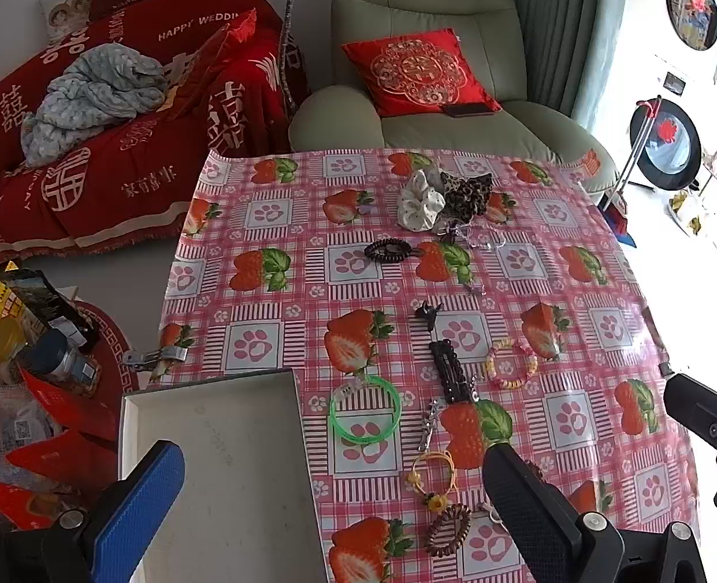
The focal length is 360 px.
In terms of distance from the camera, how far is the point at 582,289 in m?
0.478

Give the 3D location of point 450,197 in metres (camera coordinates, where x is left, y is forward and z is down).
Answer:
(-0.147, 0.545, -0.151)

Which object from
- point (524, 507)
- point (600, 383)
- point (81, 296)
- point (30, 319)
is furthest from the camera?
point (81, 296)

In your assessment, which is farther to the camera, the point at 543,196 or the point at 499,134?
the point at 499,134

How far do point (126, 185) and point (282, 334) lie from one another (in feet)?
3.394

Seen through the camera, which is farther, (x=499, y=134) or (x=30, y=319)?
(x=499, y=134)

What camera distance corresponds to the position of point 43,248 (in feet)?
3.635

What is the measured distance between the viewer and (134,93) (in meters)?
1.076

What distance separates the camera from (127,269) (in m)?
1.186

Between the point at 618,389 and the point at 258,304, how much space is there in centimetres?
50.4

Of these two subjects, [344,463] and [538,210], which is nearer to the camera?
[344,463]

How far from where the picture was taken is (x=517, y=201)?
59.2 cm

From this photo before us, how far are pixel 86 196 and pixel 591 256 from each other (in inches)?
59.37

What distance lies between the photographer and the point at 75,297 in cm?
98.7

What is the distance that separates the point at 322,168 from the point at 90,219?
104.8cm

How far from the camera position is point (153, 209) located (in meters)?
1.122

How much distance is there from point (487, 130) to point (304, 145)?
0.525 metres

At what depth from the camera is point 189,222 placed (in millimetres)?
536

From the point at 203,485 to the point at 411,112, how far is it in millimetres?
1089

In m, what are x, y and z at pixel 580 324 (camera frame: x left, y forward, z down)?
(-0.321, 0.440, 0.036)

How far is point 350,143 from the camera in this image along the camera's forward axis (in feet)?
2.771

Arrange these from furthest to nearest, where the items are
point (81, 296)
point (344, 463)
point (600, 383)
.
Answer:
point (81, 296), point (600, 383), point (344, 463)

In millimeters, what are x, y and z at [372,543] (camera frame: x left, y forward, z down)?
(-19, 285, 243)
